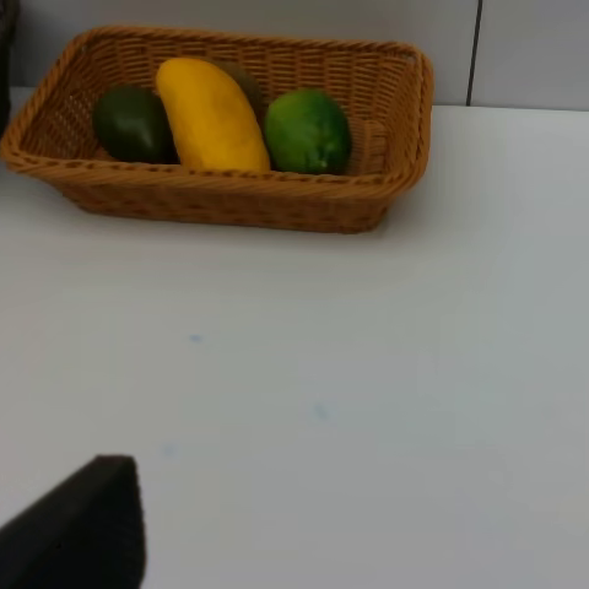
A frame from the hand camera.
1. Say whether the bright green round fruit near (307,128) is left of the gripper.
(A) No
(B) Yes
(B)
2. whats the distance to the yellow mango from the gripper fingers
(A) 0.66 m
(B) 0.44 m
(B)
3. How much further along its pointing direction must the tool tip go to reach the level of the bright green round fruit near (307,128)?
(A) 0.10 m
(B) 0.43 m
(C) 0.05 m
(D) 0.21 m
(B)
